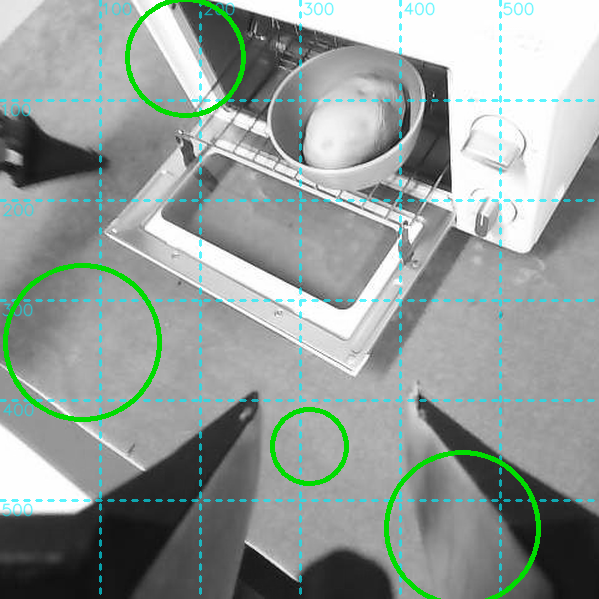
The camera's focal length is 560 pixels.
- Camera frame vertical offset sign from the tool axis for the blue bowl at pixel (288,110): up
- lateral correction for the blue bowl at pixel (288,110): left
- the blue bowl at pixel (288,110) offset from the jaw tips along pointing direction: 356 millimetres
